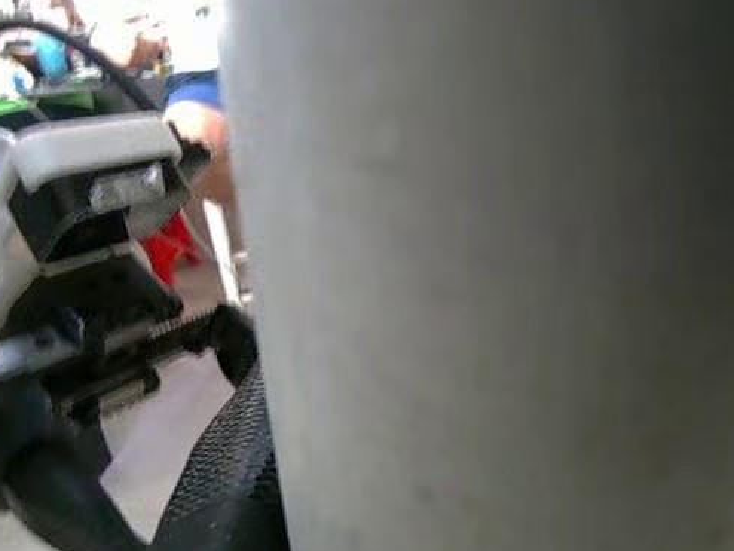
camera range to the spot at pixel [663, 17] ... 0.037 meters
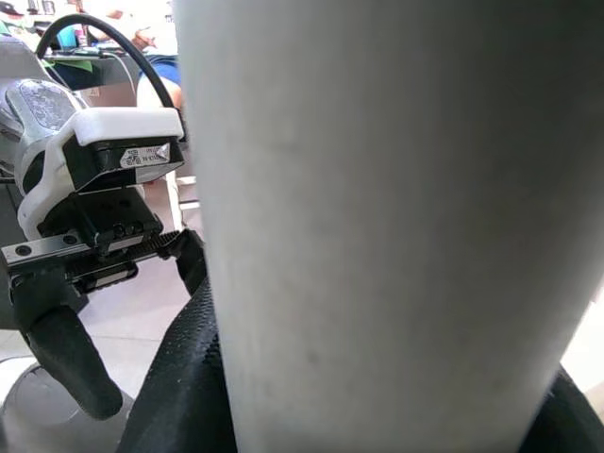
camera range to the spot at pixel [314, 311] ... 0.055 meters
